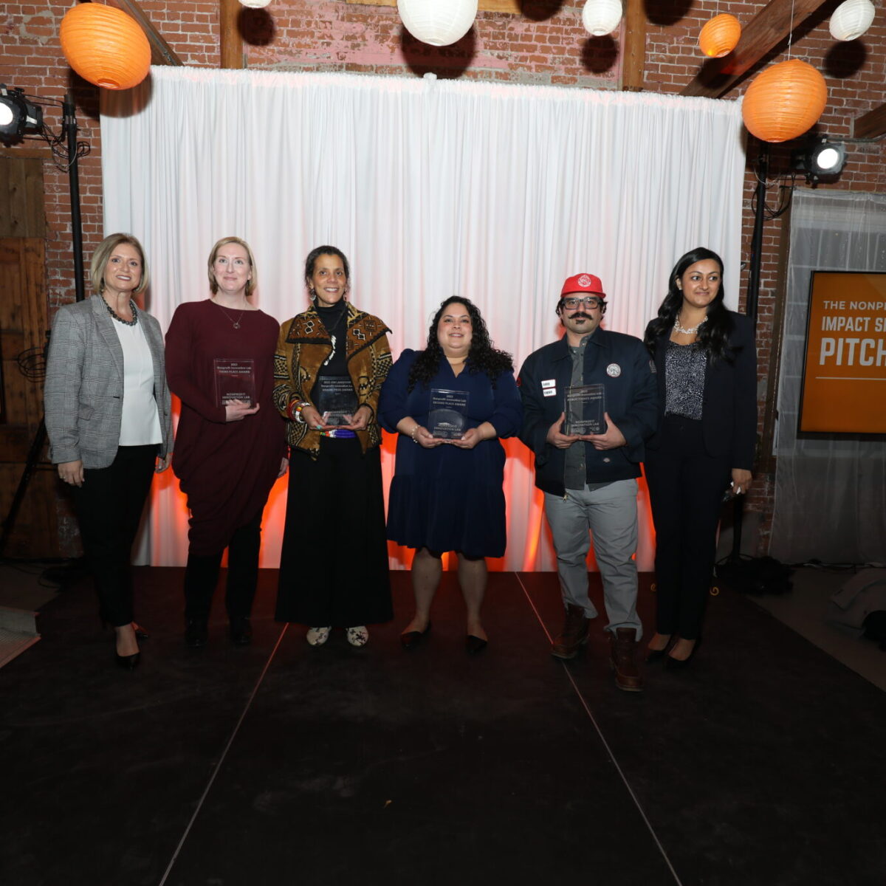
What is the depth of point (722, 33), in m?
3.270
